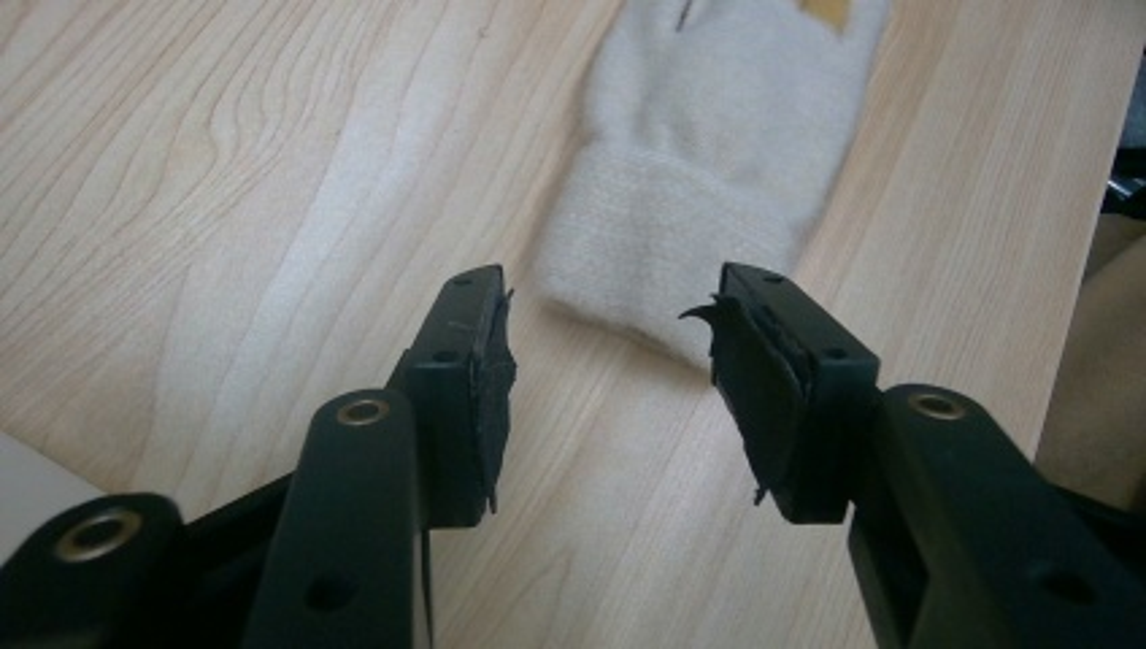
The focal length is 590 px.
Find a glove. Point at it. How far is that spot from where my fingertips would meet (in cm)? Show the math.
Where the fingertips would meet: at (599, 299), depth ≈ 10.8 cm
Glove: at (731, 77), depth ≈ 18.4 cm
Forward = object depth - fingertip depth = 18.4 - 10.8 = 7.6 cm
Right of the fingertips ≈ 4.5 cm
Down from the fingertips ≈ -7.3 cm
Straight-line distance = √(forward² + right² + down²) = √(7.6² + 4.5² + (-7.3)²) = 11.5 cm
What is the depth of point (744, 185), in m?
0.18
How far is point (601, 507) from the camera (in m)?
0.17
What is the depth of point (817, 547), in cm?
17.6
